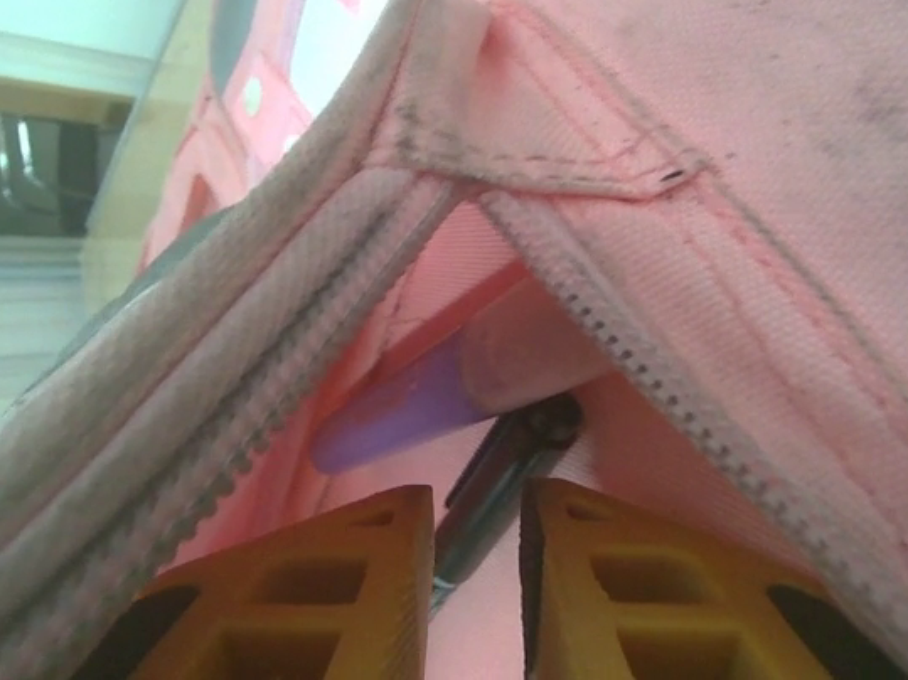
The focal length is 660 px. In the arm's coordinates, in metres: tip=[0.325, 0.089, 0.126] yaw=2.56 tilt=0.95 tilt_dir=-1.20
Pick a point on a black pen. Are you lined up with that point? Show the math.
Black pen: at (507, 475)
Where the gripper would land, going straight down: (800, 428)
Gap right in the image ≈ -0.014 m
Gap up in the image ≈ 0.001 m
Image right, in the arm's axes = (cos(yaw), sin(yaw)) = (cos(2.56), sin(2.56)) = (-0.836, 0.549)
Image up, in the arm's axes = (-sin(yaw), cos(yaw)) = (-0.549, -0.836)
Move = gap right * image right + gap up * image up = -0.014 * (-0.836, 0.549) + 0.001 * (-0.549, -0.836) = (0.011, -0.009) m
Target = tip + move = (0.325, 0.089) + (0.011, -0.009) = (0.336, 0.080) m
Distance to move = sqrt(0.011^2 + (-0.009)^2) = 0.014 m
Lined up (within 0.02 m)? 0.014 < 0.02, so yes
